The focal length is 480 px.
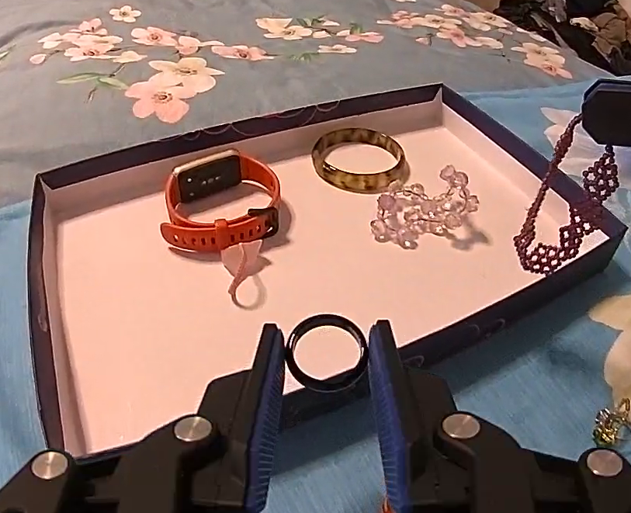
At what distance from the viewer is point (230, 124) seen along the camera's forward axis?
294mm

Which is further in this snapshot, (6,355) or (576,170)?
(576,170)

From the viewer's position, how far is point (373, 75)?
1.913 feet

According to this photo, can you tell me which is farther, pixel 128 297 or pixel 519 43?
pixel 519 43

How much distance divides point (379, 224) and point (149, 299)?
131 mm

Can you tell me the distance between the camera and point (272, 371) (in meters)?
0.10

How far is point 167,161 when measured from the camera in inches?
11.25

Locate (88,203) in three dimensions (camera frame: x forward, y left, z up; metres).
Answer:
(0.274, 0.141, 0.031)

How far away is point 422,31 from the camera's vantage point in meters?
0.77

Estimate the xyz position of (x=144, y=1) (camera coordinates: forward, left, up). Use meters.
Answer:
(0.827, 0.351, 0.508)

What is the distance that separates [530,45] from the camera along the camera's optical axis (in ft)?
2.49

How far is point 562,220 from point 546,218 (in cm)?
1.1

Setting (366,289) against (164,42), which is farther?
(164,42)

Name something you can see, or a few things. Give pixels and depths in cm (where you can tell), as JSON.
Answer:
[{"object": "clear bead bracelet", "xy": [424, 209]}, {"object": "orange watch", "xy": [222, 201], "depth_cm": 28.4}, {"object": "tortoiseshell bangle", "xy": [359, 160]}, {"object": "black ring", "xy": [327, 358]}, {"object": "purple beaded necklace", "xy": [567, 213]}, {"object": "white-lined tray", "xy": [36, 259], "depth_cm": 21.2}]

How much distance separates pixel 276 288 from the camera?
239 millimetres

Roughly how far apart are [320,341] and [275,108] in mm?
415

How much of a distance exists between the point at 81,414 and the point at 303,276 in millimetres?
128

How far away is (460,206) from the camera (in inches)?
11.28
